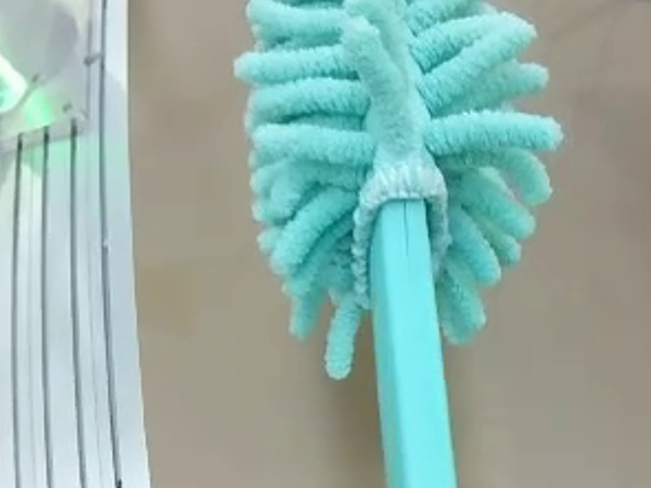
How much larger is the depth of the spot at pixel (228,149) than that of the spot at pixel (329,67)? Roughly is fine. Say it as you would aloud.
sixteen inches
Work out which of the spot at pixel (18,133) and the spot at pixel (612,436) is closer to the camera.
the spot at pixel (612,436)
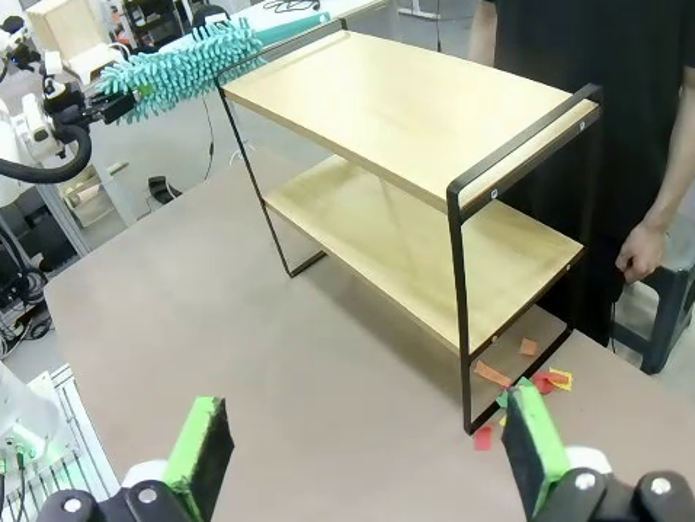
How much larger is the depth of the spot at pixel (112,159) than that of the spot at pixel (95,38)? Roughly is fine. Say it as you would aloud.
fifty inches
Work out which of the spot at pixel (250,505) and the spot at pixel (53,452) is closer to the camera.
the spot at pixel (250,505)
